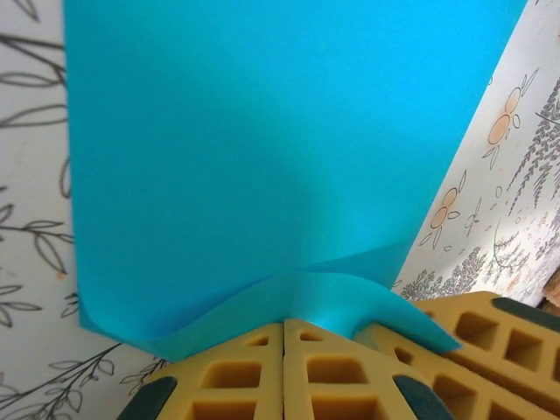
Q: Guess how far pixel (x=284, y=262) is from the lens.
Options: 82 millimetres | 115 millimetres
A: 82 millimetres
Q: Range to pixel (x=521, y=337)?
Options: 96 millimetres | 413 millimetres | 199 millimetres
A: 96 millimetres
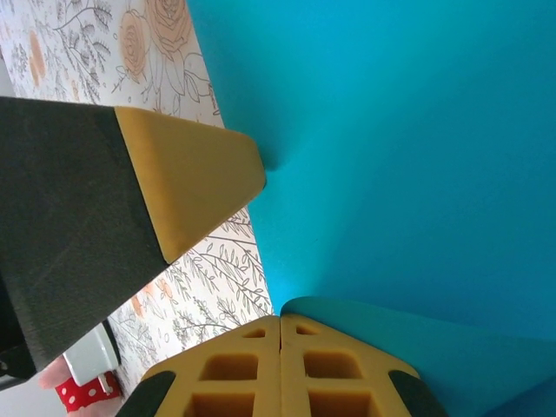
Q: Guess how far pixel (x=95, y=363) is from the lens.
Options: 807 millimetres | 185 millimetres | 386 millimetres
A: 386 millimetres
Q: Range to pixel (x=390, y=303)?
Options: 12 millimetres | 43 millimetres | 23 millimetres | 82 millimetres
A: 82 millimetres
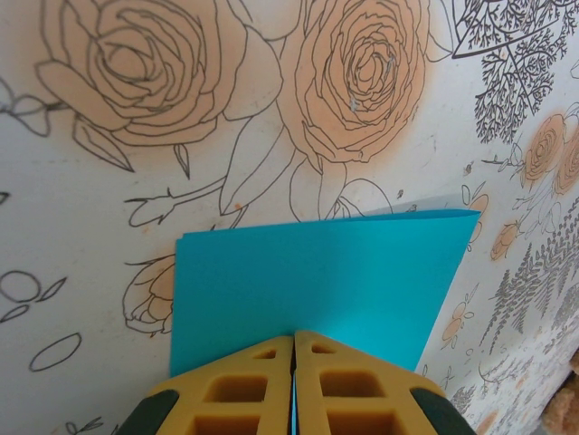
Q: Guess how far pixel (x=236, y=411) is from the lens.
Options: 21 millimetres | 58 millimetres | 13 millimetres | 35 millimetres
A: 58 millimetres
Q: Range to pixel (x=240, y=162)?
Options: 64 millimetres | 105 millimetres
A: 64 millimetres
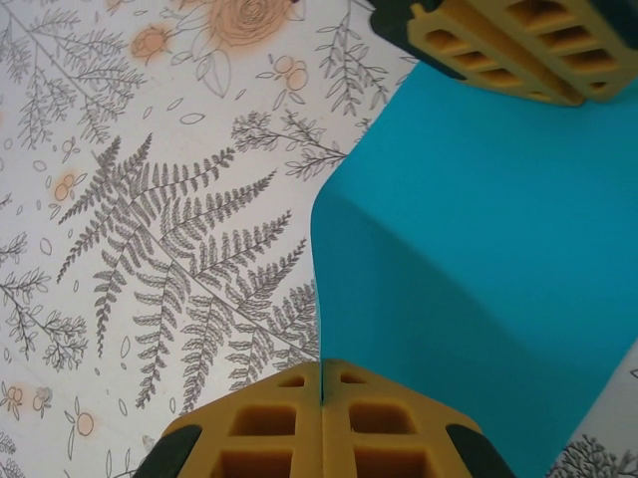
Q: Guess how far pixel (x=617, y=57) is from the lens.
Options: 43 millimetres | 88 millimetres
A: 88 millimetres
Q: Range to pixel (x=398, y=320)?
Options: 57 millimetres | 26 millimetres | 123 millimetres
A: 123 millimetres
